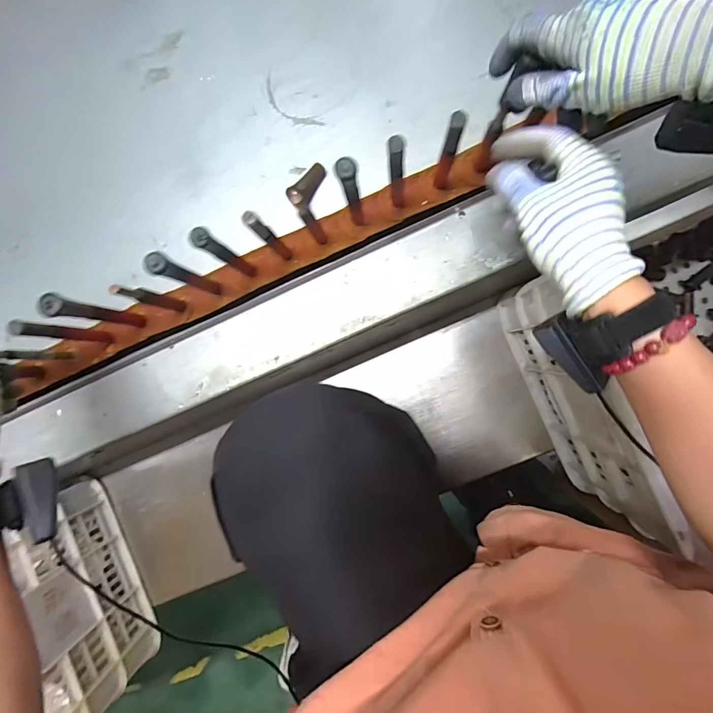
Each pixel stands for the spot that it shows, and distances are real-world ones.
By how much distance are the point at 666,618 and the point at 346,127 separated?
0.553 meters

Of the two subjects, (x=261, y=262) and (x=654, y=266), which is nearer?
(x=261, y=262)

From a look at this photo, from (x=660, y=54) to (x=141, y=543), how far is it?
0.934 meters

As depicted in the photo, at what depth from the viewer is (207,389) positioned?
53.2 cm

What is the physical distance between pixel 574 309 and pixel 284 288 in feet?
1.107

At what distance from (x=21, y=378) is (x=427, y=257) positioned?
0.538 meters

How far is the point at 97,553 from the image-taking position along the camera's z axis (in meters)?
0.684

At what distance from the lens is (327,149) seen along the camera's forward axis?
1.691ft

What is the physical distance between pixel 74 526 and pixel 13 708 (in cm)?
45.7

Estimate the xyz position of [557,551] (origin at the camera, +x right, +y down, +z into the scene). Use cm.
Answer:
(15.3, 14.9, 30.4)

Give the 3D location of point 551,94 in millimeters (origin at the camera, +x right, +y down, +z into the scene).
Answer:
(147, -197, 302)

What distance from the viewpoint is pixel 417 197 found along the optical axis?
18.74 inches

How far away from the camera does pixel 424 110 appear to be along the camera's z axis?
1.660 feet

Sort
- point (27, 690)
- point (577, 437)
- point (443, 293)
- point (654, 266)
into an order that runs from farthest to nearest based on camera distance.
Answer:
1. point (654, 266)
2. point (577, 437)
3. point (443, 293)
4. point (27, 690)

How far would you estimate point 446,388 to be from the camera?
0.678 meters

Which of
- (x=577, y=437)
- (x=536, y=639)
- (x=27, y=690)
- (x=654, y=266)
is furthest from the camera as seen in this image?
(x=654, y=266)

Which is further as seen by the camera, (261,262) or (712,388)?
(261,262)

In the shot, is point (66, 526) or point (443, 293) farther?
point (66, 526)

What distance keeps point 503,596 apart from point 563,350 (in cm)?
19.6

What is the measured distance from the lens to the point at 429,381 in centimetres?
68.1

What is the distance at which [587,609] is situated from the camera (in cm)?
22.1

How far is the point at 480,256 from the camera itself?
492 millimetres

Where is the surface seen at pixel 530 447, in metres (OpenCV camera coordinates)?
(0.289, 0.150, 0.663)
